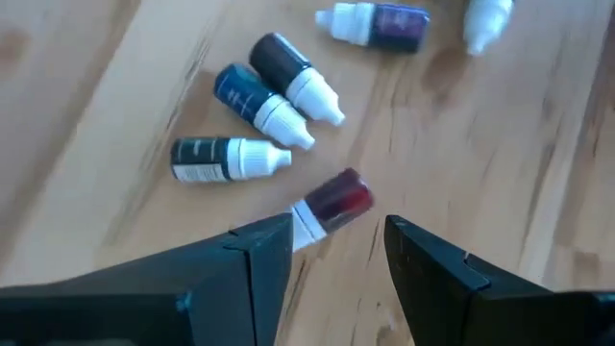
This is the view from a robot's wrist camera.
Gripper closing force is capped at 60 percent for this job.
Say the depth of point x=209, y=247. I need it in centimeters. About 6.4 cm
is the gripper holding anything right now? No, the jaws are open and not gripping anything.
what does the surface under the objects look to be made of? It looks like wood, with visible grain.
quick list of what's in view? small dropper bottles, wooden surface, black gripper fingers
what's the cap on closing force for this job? The closing force is capped at 60 percent.
